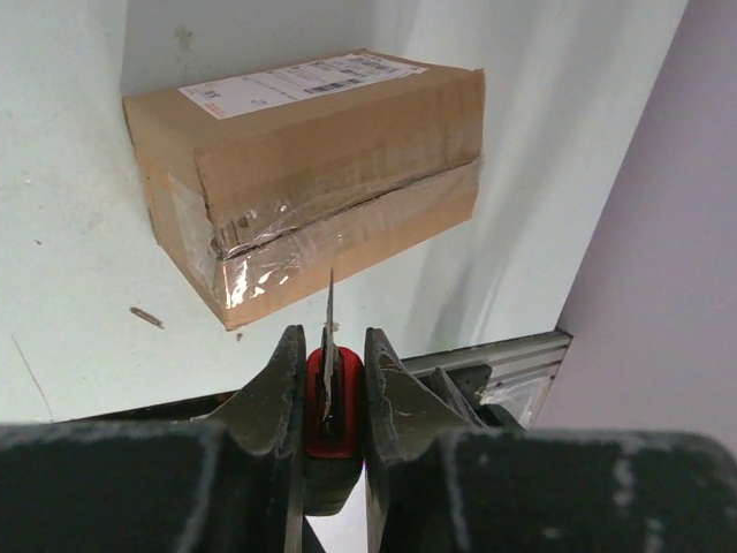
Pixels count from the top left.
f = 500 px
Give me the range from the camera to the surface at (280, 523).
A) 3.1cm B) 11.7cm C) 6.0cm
C)
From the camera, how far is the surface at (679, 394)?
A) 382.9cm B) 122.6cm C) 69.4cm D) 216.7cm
C)
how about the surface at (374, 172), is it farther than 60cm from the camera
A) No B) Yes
A)
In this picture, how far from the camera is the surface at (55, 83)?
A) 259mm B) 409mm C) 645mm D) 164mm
A)
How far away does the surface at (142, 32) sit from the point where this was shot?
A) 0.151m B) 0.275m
B)
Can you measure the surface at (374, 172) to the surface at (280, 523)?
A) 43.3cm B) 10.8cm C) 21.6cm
C)
